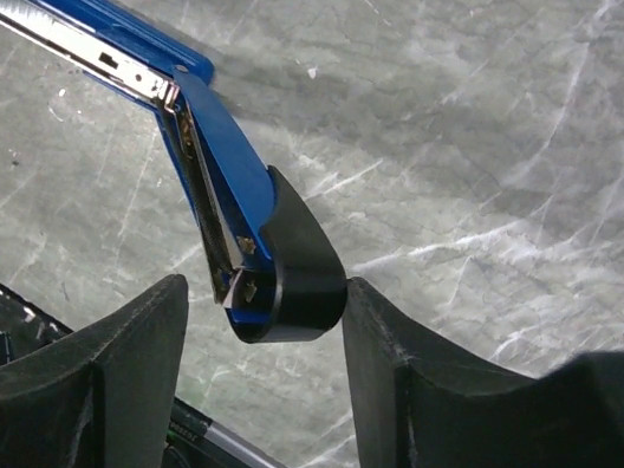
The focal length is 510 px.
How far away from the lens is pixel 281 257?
129mm

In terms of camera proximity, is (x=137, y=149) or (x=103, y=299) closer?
(x=137, y=149)

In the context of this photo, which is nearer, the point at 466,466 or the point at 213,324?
the point at 466,466

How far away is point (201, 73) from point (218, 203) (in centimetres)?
11.3

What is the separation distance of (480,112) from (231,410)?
220 millimetres

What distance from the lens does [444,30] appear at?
218 millimetres

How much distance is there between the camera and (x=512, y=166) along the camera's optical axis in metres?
0.233

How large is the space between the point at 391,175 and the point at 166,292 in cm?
14.7

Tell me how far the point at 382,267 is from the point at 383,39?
4.27 inches

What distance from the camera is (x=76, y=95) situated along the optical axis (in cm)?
25.9

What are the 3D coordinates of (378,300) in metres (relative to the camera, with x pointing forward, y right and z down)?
(0.119, 0.015, 0.015)

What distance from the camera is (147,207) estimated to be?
0.275 m

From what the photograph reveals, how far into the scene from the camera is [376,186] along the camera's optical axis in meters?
0.247

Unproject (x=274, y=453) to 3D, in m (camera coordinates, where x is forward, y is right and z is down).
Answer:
(0.318, -0.024, 0.135)

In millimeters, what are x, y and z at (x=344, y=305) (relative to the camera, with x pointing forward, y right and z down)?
(132, 8, 18)

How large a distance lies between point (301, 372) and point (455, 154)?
147 mm

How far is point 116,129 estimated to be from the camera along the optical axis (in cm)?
26.2

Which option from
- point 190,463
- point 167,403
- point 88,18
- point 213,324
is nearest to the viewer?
point 167,403

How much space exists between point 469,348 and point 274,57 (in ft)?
0.570

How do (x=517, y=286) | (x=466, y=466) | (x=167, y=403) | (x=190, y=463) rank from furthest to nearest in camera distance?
1. (x=190, y=463)
2. (x=517, y=286)
3. (x=167, y=403)
4. (x=466, y=466)

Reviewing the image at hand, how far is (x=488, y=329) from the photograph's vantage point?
26.3 cm

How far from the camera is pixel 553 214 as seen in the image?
0.777 ft

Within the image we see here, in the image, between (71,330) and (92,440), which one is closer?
(92,440)
